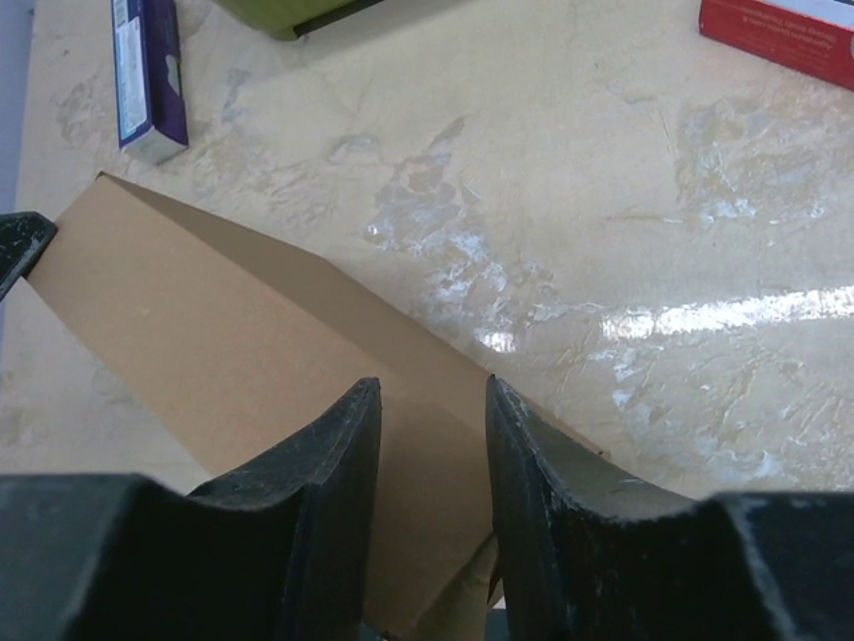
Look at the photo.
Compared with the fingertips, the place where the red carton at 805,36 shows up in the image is higher.
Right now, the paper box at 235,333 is 9.3 cm from the gripper tips.
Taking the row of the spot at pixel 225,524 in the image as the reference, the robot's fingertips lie above it.
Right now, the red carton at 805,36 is 29.4 cm from the gripper tips.
